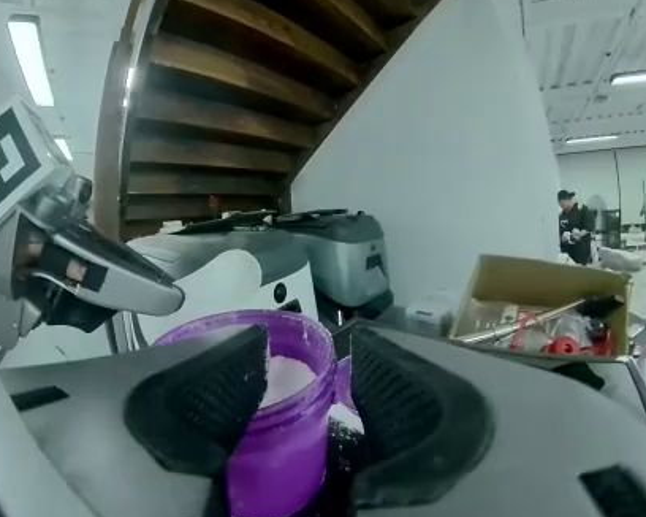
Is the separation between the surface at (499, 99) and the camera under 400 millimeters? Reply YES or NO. NO
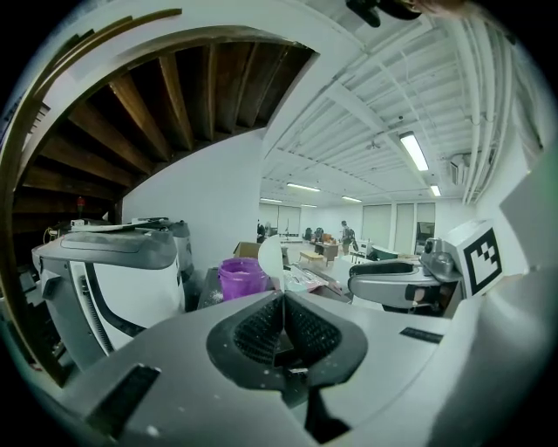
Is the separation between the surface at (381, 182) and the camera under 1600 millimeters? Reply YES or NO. NO
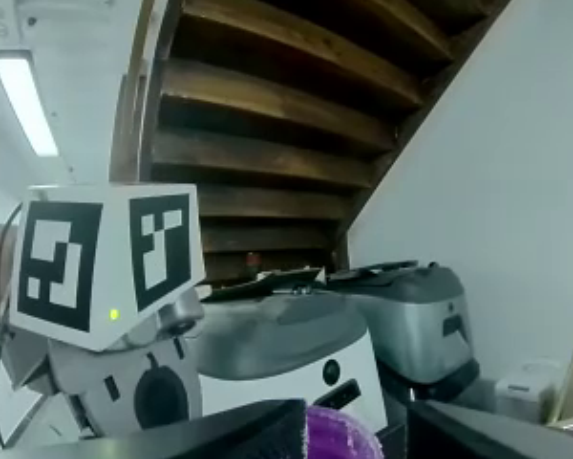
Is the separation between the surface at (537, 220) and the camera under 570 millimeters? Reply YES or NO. NO
